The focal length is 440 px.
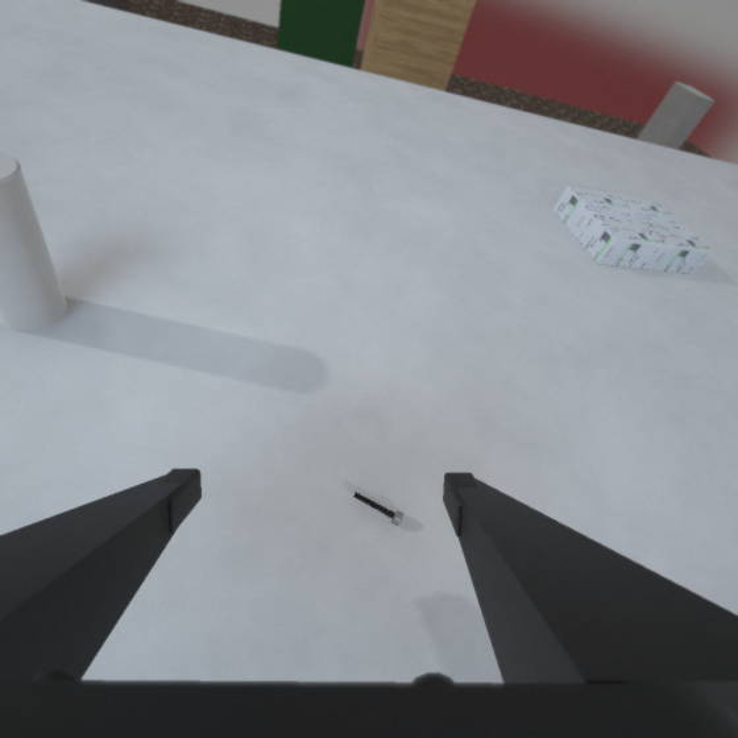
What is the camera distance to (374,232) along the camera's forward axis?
319 millimetres

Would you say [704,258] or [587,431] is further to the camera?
[704,258]

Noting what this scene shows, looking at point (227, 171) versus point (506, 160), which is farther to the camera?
point (506, 160)

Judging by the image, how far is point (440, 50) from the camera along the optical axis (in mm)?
1480

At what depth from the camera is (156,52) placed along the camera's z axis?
0.435 metres

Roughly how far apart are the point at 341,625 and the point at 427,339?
6.14 inches

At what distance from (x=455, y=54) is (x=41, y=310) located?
1.725m

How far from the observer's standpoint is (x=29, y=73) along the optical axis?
34.4 cm

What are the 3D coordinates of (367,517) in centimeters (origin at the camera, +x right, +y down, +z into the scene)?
(-0.1, 6.0, 17.7)

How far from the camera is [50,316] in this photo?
0.195 m

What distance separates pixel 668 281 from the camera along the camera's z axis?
1.277ft

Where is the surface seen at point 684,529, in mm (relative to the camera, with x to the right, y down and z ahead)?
(153, 78, 214)

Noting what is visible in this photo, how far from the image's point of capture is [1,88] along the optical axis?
319mm

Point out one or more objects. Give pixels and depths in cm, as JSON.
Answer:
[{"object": "bolt", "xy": [382, 509], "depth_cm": 17.7}, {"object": "cylinder", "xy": [24, 257], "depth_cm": 17.1}]

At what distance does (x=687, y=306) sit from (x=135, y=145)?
448mm

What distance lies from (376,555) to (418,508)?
0.028m

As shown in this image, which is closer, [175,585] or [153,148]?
[175,585]

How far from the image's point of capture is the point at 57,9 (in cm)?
44.2
